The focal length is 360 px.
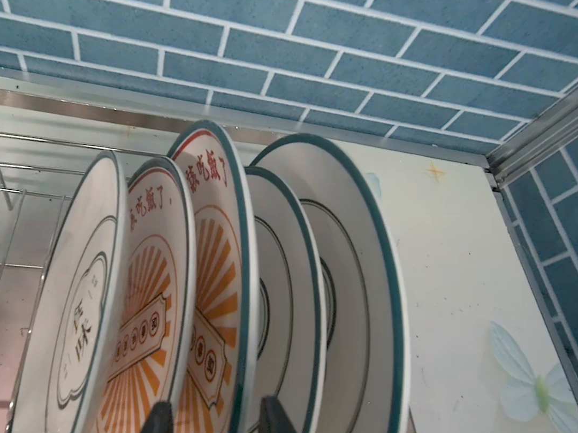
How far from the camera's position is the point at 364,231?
0.155 meters

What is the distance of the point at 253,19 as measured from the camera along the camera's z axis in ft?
1.184

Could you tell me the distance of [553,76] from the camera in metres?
0.482

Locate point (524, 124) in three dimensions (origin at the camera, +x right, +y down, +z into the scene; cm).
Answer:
(29.5, -11.4, 54.8)

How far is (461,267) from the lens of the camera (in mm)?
446

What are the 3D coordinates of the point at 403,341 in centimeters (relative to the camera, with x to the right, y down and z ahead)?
(3.6, 3.9, 13.4)

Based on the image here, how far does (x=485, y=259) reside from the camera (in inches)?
18.31

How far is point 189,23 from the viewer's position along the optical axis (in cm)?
35.2

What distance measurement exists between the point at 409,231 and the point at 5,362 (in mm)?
406

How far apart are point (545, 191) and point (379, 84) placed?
0.270 meters

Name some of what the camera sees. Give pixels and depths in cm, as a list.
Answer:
- raised sunburst plate [214, 218]: 15.6 cm

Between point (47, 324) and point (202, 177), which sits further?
point (47, 324)

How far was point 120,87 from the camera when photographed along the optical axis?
1.317ft

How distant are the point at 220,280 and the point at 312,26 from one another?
1.039 feet

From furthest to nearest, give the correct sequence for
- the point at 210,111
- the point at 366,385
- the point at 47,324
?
the point at 210,111
the point at 47,324
the point at 366,385

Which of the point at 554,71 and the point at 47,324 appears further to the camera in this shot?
the point at 554,71

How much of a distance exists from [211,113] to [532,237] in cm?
45.4

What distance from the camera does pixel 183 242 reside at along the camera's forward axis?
149mm
